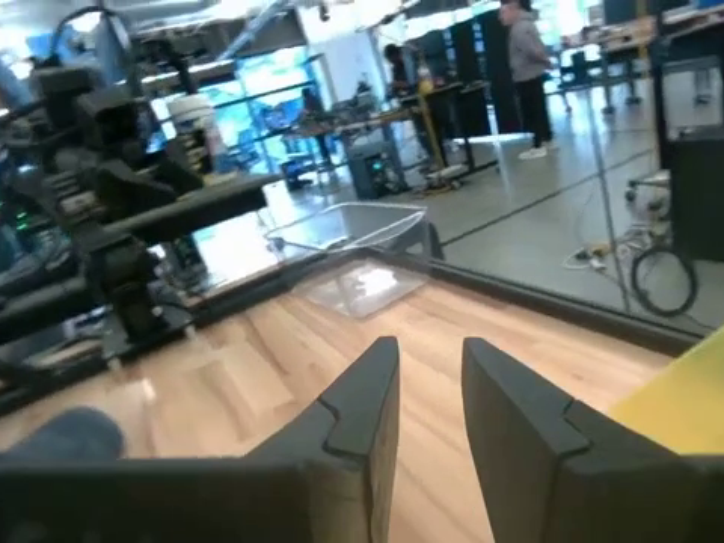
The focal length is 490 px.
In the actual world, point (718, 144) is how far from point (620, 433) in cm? 246
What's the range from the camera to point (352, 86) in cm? 498
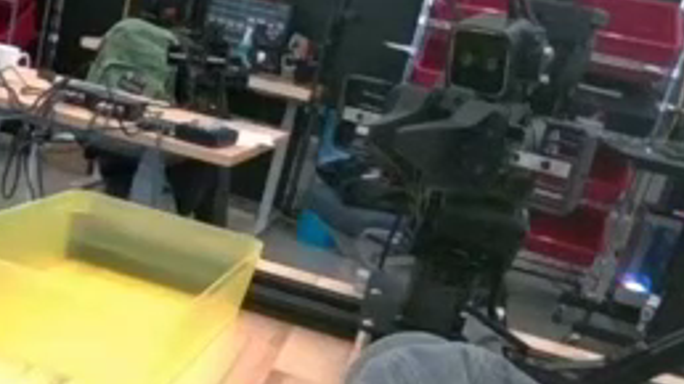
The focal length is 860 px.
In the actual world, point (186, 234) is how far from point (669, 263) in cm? 345
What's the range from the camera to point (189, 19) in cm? 441
